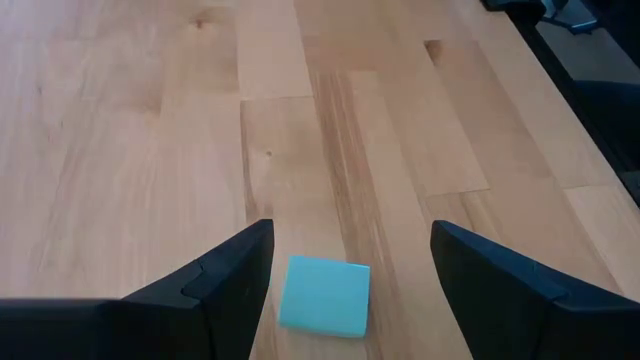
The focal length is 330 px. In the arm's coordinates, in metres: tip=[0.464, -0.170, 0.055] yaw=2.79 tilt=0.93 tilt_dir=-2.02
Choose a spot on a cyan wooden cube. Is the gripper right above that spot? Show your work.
Cyan wooden cube: pixel (322, 294)
Going straight down, the gripper lands at: (336, 273)
Error right in the image ≈ -0.006 m
Error up in the image ≈ -0.010 m
Image right, in the arm's axes = (cos(yaw), sin(yaw)) = (cos(2.79), sin(2.79)) = (-0.939, 0.344)
Image up, in the arm's axes = (-sin(yaw), cos(yaw)) = (-0.344, -0.939)
Move = error right × image right + error up × image up = -0.006 × (-0.939, 0.344) + (-0.010) × (-0.344, -0.939) = (0.009, 0.007) m
New position = tip + move = (0.464, -0.170) + (0.009, 0.007) = (0.473, -0.163) m
Length of the move = √(0.009² + 0.007²) = 0.011 m
Lined up (within 0.02 m)? 0.011 < 0.02, so yes
